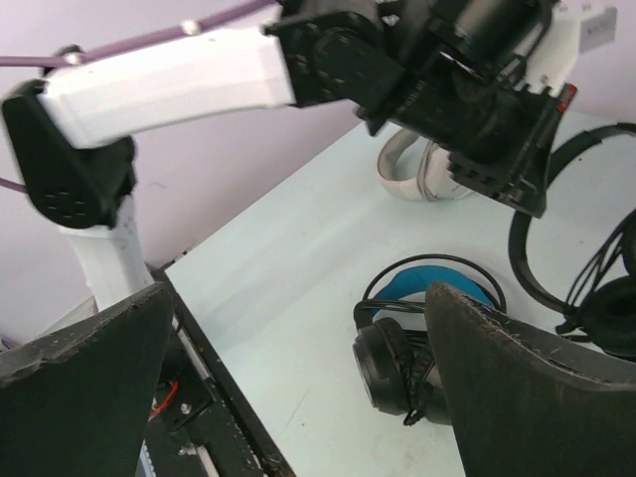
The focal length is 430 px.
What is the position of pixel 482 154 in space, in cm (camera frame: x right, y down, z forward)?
(12.8, -6.5, 33.8)

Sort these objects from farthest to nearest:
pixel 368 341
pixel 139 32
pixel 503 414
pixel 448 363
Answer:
pixel 139 32, pixel 368 341, pixel 448 363, pixel 503 414

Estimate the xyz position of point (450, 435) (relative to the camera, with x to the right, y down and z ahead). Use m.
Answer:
(0.139, 0.208, 0.454)

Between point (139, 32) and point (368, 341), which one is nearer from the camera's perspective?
point (368, 341)

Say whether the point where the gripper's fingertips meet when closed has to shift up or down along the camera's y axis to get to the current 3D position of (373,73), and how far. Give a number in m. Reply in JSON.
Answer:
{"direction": "up", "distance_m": 0.125}

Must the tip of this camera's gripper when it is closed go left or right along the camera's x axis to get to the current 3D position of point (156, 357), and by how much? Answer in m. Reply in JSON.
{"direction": "left", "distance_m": 0.042}

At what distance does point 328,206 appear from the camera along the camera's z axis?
784 millimetres

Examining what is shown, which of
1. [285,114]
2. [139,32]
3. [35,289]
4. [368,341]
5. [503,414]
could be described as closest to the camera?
[503,414]

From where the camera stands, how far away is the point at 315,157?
2.996 ft

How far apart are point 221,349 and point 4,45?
0.548 meters

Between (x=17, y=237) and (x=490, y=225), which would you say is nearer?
(x=490, y=225)

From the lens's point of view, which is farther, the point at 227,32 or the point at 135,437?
the point at 227,32

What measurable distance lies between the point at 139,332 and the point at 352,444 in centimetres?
42.8

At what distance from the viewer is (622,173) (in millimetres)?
613

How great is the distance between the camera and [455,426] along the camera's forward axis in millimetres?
121

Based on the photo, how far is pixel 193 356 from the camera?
2.122 ft

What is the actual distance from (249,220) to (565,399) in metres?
0.789

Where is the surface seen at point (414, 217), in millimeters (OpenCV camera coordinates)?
(154, -34, 691)

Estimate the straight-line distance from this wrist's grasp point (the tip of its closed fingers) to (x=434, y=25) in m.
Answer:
0.204

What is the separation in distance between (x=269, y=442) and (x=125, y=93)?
0.421 metres

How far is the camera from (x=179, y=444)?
0.547 meters

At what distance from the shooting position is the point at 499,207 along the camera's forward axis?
646 millimetres

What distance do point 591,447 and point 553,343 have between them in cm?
2.8

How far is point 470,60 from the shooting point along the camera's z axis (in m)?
0.276

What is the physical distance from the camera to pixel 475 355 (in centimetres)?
10.7

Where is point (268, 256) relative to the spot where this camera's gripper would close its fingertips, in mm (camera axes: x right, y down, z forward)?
(-79, 14, 596)

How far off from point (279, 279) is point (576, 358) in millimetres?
627
